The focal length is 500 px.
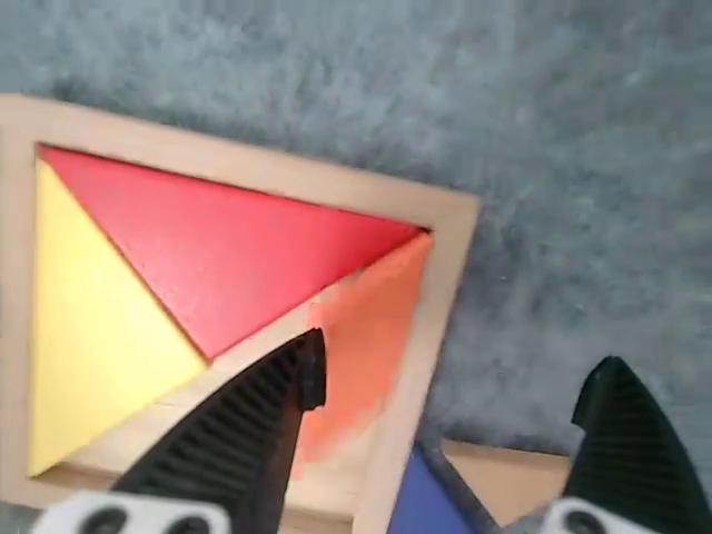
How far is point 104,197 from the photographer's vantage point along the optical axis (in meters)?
0.134

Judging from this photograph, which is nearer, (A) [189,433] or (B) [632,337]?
(A) [189,433]

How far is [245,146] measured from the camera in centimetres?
12.9

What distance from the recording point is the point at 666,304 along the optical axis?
0.492 feet

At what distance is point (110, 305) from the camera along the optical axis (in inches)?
5.57

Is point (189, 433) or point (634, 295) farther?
point (634, 295)

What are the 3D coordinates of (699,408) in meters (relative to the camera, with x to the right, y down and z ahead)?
(0.110, 0.047, 0.160)

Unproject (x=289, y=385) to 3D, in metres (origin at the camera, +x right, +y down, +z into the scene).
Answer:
(-0.013, 0.026, 0.105)

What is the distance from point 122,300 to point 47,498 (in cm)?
7.3

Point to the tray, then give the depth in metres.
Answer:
(23, 111), 0.128 metres

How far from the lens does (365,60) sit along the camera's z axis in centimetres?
13.3

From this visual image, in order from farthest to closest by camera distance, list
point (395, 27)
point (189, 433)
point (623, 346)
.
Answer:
point (623, 346) → point (395, 27) → point (189, 433)

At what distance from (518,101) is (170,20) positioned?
0.308ft

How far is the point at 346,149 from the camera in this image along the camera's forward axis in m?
0.139

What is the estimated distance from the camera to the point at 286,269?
137mm

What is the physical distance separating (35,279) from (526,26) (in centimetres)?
14.7

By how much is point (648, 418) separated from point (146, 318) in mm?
123

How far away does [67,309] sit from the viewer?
0.468 feet
